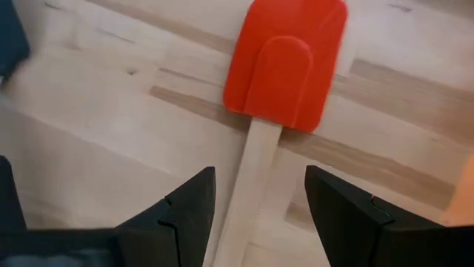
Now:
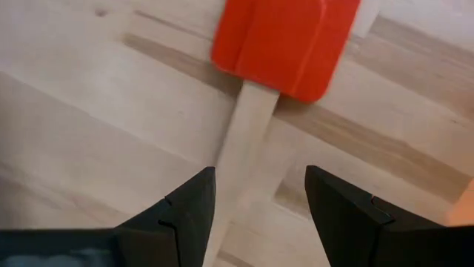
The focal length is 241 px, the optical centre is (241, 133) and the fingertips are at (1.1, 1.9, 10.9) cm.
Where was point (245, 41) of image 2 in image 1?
[250, 86]
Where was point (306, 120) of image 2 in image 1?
[306, 147]
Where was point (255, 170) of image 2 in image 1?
[266, 194]
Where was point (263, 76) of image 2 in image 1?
[267, 112]
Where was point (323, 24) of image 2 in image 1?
[311, 68]
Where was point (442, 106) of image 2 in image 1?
[418, 126]
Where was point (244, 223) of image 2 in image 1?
[259, 242]
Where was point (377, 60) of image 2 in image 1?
[358, 93]
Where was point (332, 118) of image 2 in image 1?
[328, 144]
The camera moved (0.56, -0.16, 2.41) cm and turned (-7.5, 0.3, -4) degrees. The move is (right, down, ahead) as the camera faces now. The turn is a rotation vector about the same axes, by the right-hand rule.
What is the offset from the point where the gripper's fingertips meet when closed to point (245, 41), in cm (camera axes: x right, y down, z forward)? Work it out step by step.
Match in image 1: (250, 86)
Lens distortion: small
Without the rotation = (250, 86) rotated by (7.5, -0.3, 4) degrees = (254, 53)
Disparity in y = 53 − 41 = 12 px
Pixels from centre = 53 − 133 = -80 px
Depth = (focal length × move down − pixels from centre × move ahead) ÷ disparity = (241 × (-0.16) − (-80) × 2.41) ÷ 12 = (-38.56 − (-192.8)) ÷ 12 = 154.24 ÷ 12 = 12.9 cm
Right of the camera = (x − centre x) × depth ÷ focal length = (245 − 241) × 12.9 ÷ 241 = 0.2 cm
Down from the camera = (y − centre y) × depth ÷ focal length = (41 − 133) × 12.9 ÷ 241 = -4.9 cm
Offset = (right, down, depth) − fingertips = (0.2, -4.9, 12.9) − (1.1, 1.9, 10.9) = (-0.9, -6.8, 2.0) cm
Between the fingers? no
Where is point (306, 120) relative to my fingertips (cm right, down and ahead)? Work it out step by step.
Match in image 1: (306, 147)
Lens distortion: small
Without the rotation = (306, 147) rotated by (7.5, -0.3, 4) degrees = (305, 120)
Disparity in x = 305 − 306 = -1 px, too small to triangulate
Estimated depth ≈ 13.1 cm
Right of the camera = (x − centre x) × depth ÷ focal length = (306 − 241) × 13.1 ÷ 241 = 3.5 cm
Down from the camera = (y − centre y) × depth ÷ focal length = (120 − 133) × 13.1 ÷ 241 = -0.7 cm
Offset = (right, down, depth) − fingertips = (3.5, -0.7, 13.1) − (1.1, 1.9, 10.9) = (2.4, -2.6, 2.2) cm
Between the fingers? no
